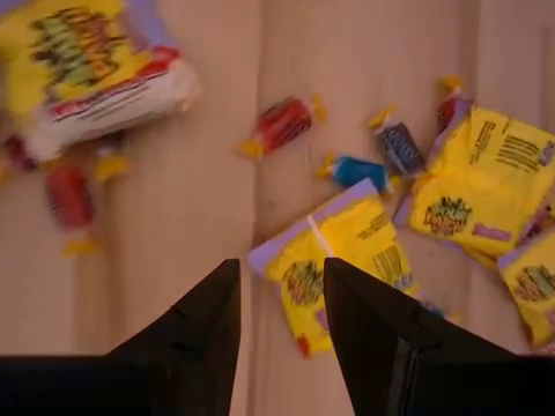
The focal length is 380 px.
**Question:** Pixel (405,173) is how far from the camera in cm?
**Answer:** The camera is 21.9 cm from pixel (405,173).

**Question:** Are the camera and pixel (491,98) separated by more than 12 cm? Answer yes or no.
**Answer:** Yes

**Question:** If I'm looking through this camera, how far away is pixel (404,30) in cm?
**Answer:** Maybe 22.9 cm.

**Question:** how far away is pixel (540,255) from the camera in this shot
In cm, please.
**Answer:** 23.4 cm from the camera.

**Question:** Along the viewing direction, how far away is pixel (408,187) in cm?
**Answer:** It's 22.5 cm away.

